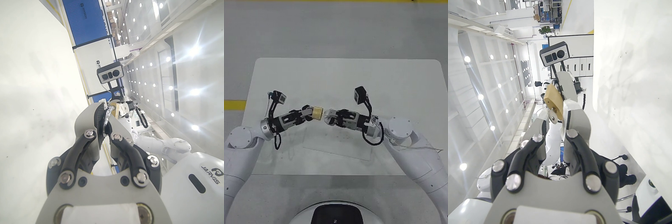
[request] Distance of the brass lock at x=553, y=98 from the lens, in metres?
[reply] 0.14 m
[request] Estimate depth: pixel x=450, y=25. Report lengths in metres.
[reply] 2.62 m
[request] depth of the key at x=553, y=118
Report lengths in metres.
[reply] 0.14 m
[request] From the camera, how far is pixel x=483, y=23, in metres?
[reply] 3.64 m
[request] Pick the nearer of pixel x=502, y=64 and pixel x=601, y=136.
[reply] pixel x=601, y=136
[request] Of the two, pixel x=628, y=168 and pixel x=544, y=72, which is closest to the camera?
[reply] pixel x=628, y=168
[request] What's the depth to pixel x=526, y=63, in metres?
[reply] 5.89 m
